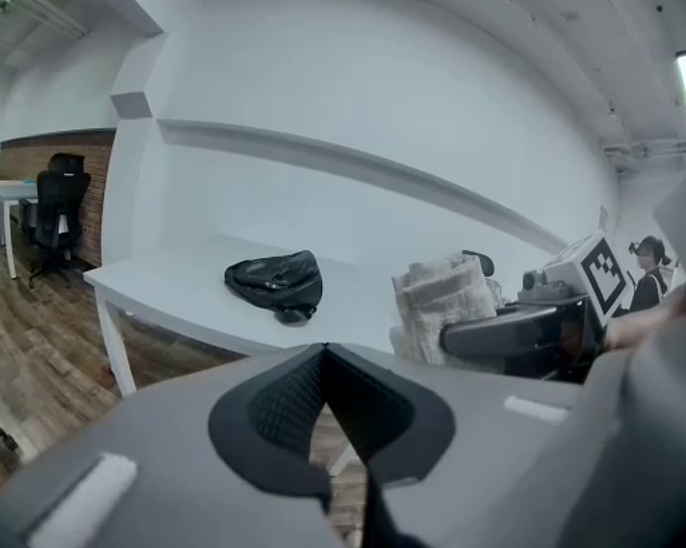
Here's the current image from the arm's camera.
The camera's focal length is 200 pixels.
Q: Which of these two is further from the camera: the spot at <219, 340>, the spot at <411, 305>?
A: the spot at <219, 340>
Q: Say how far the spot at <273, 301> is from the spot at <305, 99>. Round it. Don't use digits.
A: one hundred eighteen centimetres
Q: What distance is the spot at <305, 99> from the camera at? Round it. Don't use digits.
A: ninety-three centimetres
